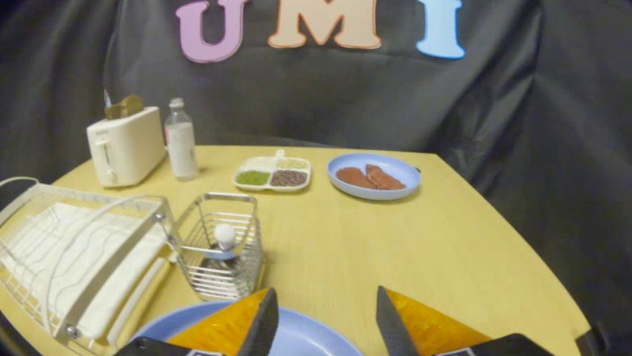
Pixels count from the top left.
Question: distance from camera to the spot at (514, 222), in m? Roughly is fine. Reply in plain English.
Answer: The spot at (514, 222) has a depth from the camera of 0.76 metres.

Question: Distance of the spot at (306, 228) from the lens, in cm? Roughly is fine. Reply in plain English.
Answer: The spot at (306, 228) lies at roughly 40 centimetres from the camera.

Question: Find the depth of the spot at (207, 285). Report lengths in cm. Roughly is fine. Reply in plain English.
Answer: The depth of the spot at (207, 285) is 24 centimetres.

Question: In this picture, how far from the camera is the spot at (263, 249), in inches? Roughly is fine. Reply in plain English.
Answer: Seen from the camera, the spot at (263, 249) lies at a depth of 14 inches.

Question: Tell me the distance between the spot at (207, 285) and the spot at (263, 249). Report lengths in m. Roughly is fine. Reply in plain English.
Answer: The segment joining the spot at (207, 285) and the spot at (263, 249) has a length of 0.12 metres.

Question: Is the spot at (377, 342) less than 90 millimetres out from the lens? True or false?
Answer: False

